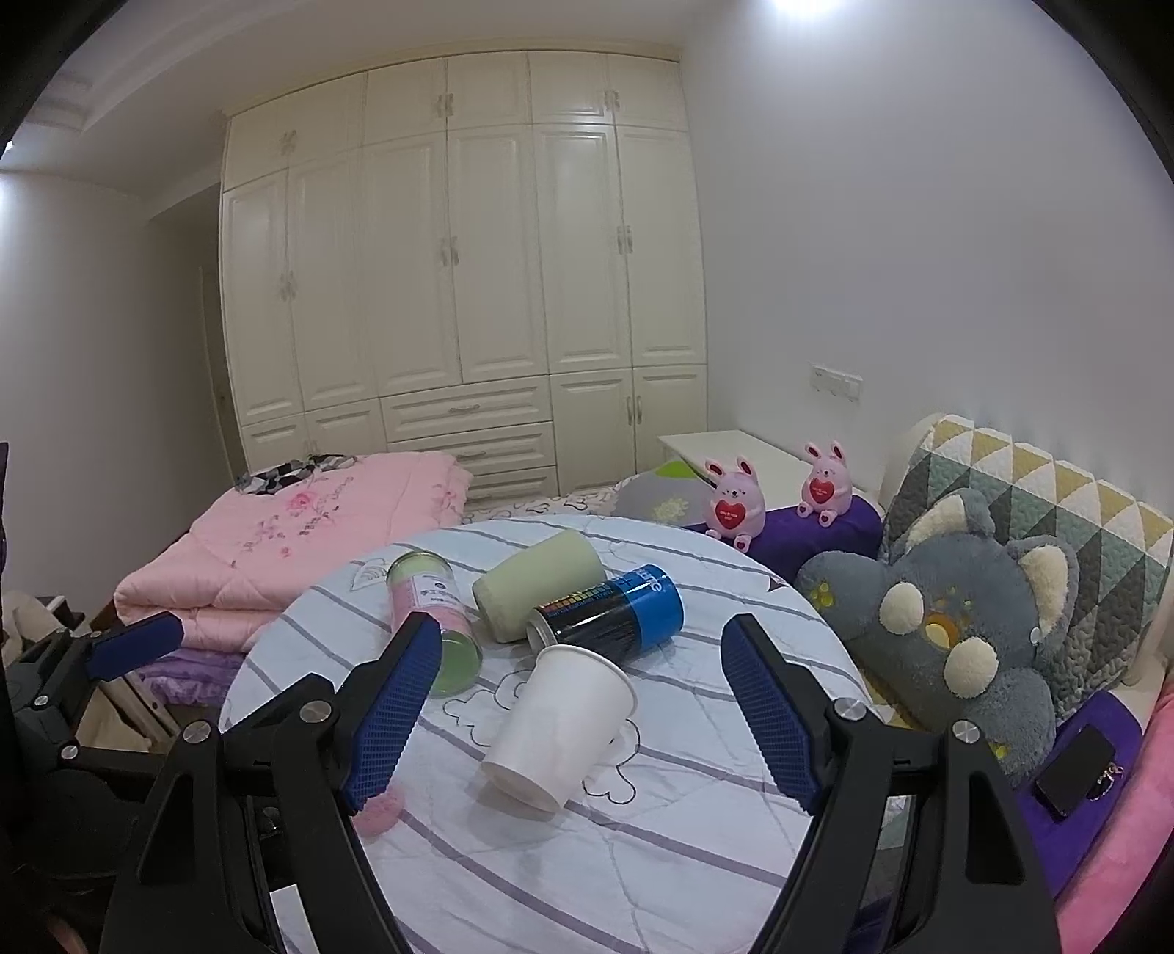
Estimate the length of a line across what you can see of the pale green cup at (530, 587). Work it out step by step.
Physical size ≈ 11.2 cm
Endpoints: (482, 621), (592, 545)
Apparent size = √((592 − 482)² + (621 − 545)²) = 134 px
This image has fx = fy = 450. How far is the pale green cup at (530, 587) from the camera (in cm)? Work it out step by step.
Depth = focal length × physical size / apparent size = 450 × 11.2 / 134 = 37.6 cm
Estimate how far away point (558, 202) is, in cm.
170.9
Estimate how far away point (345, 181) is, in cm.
146.0
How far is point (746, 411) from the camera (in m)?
1.83
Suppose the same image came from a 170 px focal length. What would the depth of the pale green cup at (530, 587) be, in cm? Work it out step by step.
Depth = focal length × physical size / apparent size = 170 × 11.2 / 134 = 14.2 cm
